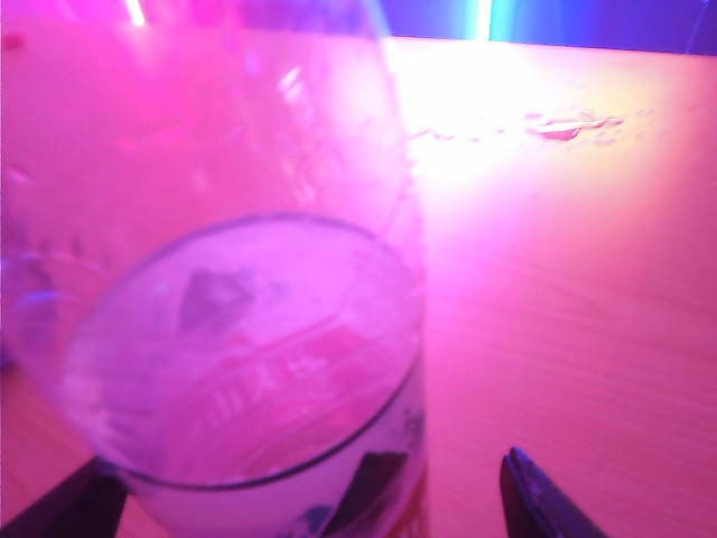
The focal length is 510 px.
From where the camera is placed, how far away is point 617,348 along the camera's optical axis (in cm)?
23.9

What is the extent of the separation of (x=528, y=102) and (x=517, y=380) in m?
0.29

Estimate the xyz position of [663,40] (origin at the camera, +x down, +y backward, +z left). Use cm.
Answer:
(-64.6, -145.5, -85.2)

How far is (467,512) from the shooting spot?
0.19m

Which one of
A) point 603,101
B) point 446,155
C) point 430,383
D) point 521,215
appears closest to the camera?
point 430,383

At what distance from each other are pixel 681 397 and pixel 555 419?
55 millimetres

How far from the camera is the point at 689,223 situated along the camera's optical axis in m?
0.30

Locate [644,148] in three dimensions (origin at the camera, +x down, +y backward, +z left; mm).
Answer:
(-86, -368, -201)

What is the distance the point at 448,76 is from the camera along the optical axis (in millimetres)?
502

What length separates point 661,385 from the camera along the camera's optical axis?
0.22m

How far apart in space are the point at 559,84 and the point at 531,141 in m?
0.11

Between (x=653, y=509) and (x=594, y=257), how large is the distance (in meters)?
0.14

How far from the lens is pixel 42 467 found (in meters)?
0.22

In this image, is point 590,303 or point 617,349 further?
point 590,303

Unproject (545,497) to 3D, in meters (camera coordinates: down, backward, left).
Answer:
(0.039, -0.087, -0.031)

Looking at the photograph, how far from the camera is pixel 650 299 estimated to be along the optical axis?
0.852ft

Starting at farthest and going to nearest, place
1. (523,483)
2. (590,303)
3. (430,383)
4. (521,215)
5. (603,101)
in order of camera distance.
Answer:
(603,101)
(521,215)
(590,303)
(430,383)
(523,483)

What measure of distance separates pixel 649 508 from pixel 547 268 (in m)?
0.13

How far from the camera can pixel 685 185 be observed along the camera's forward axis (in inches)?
12.97

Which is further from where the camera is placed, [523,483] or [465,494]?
[465,494]

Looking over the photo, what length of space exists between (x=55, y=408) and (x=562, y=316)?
249mm

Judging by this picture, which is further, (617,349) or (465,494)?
(617,349)

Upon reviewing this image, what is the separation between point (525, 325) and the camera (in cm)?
25.4
